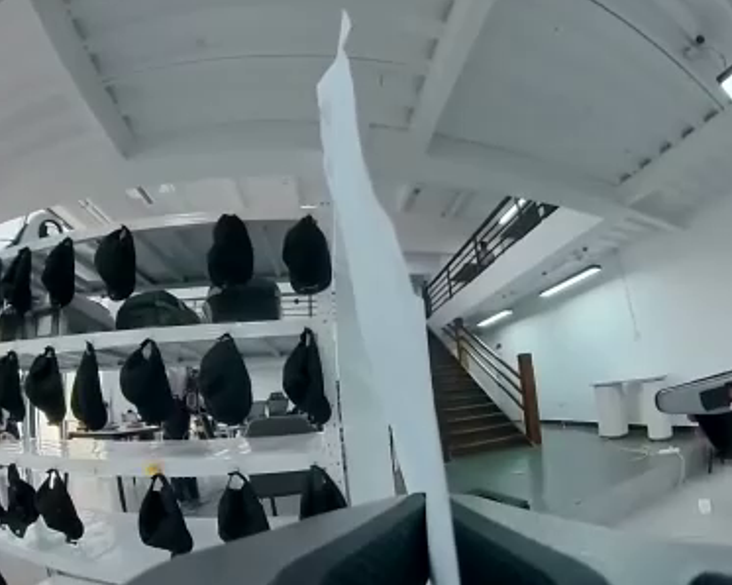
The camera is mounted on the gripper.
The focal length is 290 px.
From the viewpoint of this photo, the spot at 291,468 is 0.79 m away.
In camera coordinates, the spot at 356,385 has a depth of 1.32 m.
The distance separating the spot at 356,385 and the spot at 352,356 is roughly 0.14 m.
